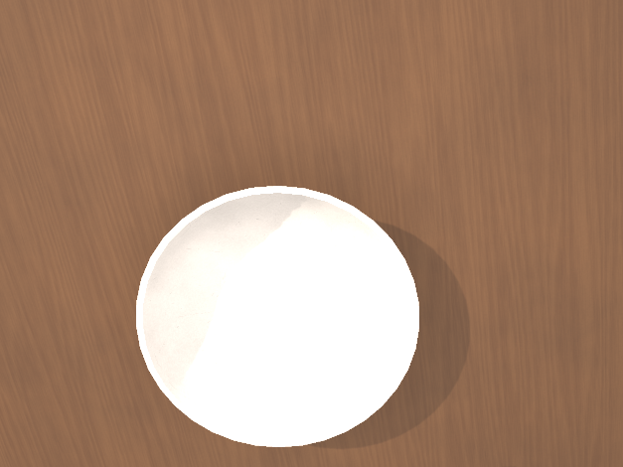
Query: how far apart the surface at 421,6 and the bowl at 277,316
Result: about 6.3 inches
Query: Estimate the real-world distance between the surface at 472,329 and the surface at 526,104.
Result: about 4.5 inches
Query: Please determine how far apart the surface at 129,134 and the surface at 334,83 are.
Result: about 3.9 inches
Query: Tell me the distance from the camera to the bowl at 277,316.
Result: about 9.8 inches
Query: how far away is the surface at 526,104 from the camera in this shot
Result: about 9.0 inches
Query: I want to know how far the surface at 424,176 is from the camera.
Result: about 9.3 inches
